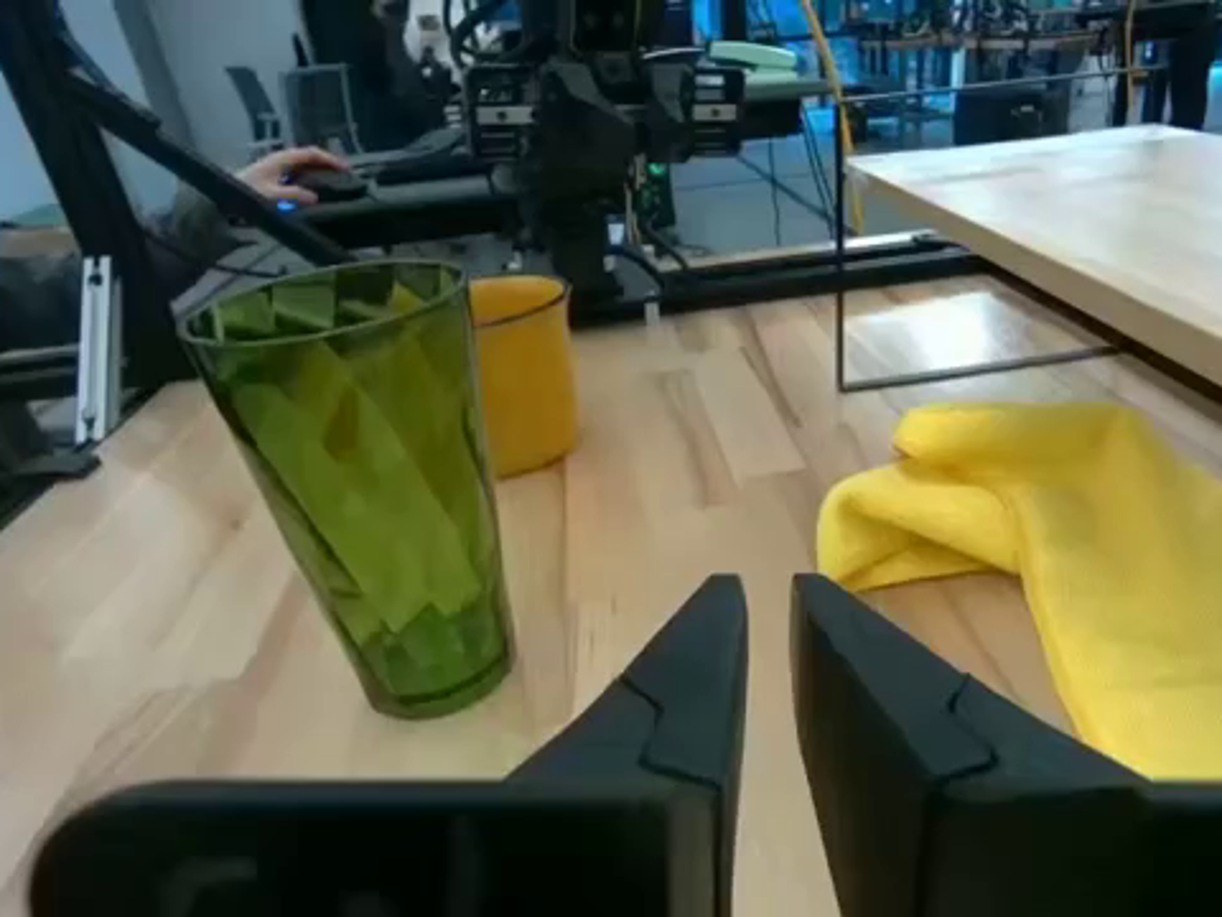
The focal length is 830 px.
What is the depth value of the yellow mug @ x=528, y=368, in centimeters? It's about 45.8 centimeters away.
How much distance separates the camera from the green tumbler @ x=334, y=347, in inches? Roughly 9.3 inches.
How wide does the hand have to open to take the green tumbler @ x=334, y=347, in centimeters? About 7.3 centimeters across.
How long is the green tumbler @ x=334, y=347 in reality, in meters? 0.167 meters.
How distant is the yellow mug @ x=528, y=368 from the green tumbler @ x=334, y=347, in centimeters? roughly 22.2 centimeters
